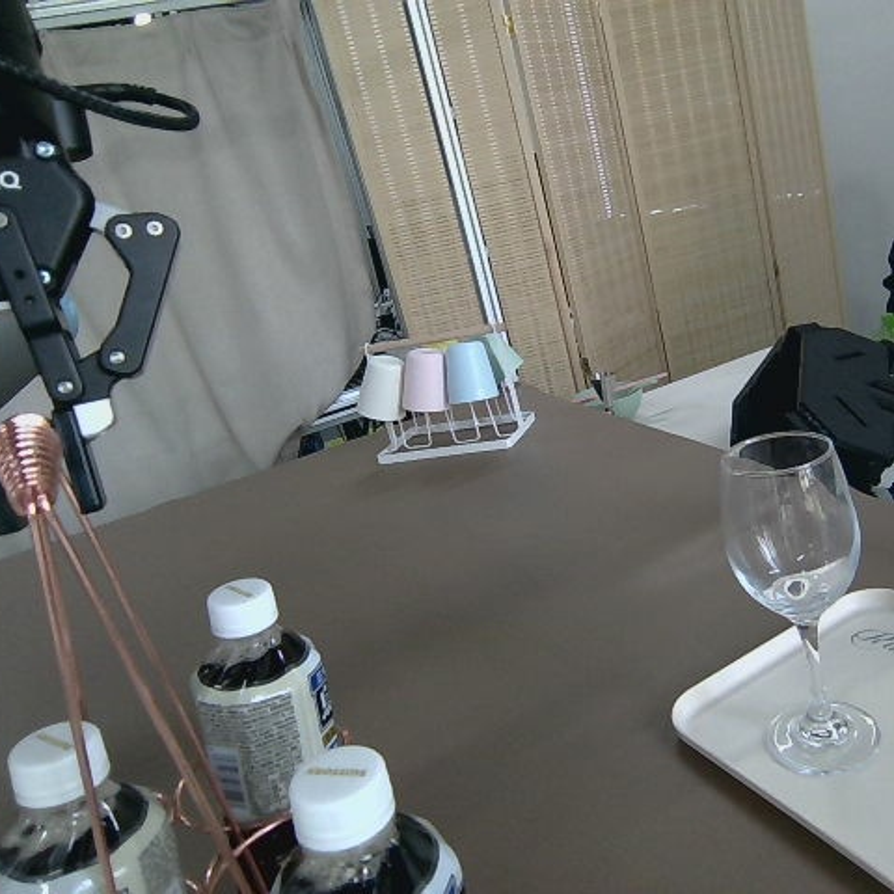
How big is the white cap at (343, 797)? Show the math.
Real size ~ 3.3 cm
Edges: (291, 810), (390, 786)
Size in pixels = sqrt((390 - 291)**2 + (810 - 786)**2) = 102 px
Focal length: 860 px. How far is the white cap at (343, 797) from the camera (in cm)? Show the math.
Depth = focal length * real size / size in pixels = 860 * 3.3 / 102 = 27.8 cm
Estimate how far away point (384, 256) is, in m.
2.008
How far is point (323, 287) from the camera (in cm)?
202.7
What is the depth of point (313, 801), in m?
0.281
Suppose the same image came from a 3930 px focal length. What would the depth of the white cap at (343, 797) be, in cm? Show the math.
Depth = focal length * real size / size in pixels = 3930 * 3.3 / 102 = 127.1 cm
